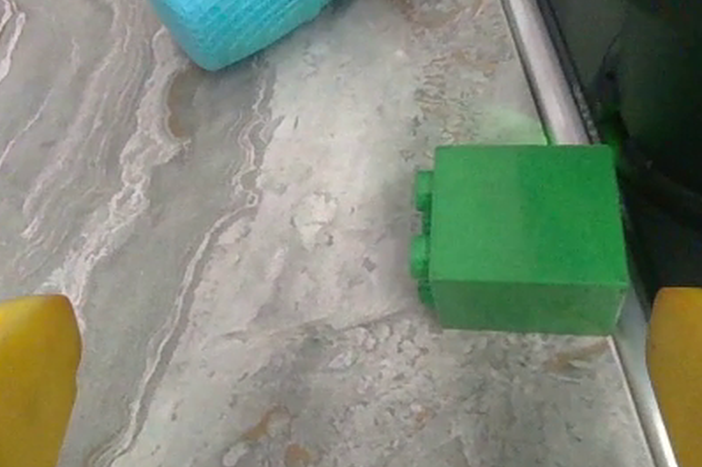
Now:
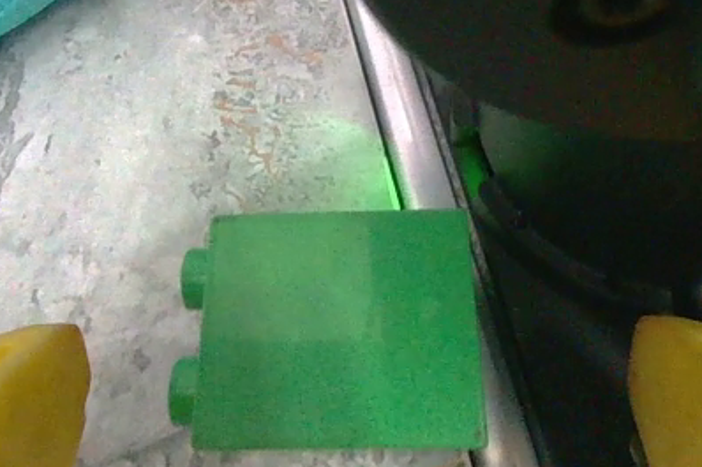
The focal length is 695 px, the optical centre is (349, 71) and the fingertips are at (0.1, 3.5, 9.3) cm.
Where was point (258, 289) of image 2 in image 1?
[468, 193]
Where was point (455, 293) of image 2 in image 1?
[605, 197]
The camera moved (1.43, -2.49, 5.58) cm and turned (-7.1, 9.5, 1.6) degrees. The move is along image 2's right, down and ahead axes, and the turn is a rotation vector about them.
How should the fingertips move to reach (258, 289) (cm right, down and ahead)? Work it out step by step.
Match in image 1: (468, 193)
Lens distortion: small
Corrected for the turn = (468, 193) rotated by (7.1, -9.5, -1.6) degrees = (353, 103)
Parallax in y = 103 - 289 = -186 px
Pixels from centre = 103 - 71 = 32 px
Depth = (focal length * move down - pixels from centre * move ahead) / parallax = (695 * (-2.49) - 32 * 5.58) / (-186) = (-1730.55 - 178.56) / (-186) = -1909.11 / (-186) = 10.3 cm
Right of the camera = (x - centre x) * depth / focal length = (258 - 349) * 10.3 / 695 = -1.3 cm
Down from the camera = (y - centre y) * depth / focal length = (289 - 71) * 10.3 / 695 = 3.2 cm
From the fingertips = (right, down, depth) - fingertips = (-1.3, 3.2, 10.3) - (0.1, 3.5, 9.3) = (-1.4, -0.3, 1.0) cm
Between the fingers? maybe
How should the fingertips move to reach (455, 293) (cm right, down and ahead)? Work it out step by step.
Match in image 1: (605, 197)
Lens distortion: small
Corrected for the turn = (605, 197) rotated by (7.1, -9.5, -1.6) degrees = (480, 101)
Parallax in y = 101 - 293 = -192 px
Pixels from centre = 101 - 71 = 30 px
Depth = (focal length * move down - pixels from centre * move ahead) / parallax = (695 * (-2.49) - 30 * 5.58) / (-192) = (-1730.55 - 167.4) / (-192) = -1897.95 / (-192) = 9.9 cm
Right of the camera = (x - centre x) * depth / focal length = (455 - 349) * 9.9 / 695 = 1.5 cm
Down from the camera = (y - centre y) * depth / focal length = (293 - 71) * 9.9 / 695 = 3.2 cm
From the fingertips = (right, down, depth) - fingertips = (1.5, 3.2, 9.9) - (0.1, 3.5, 9.3) = (1.4, -0.3, 0.6) cm
Between the fingers? maybe
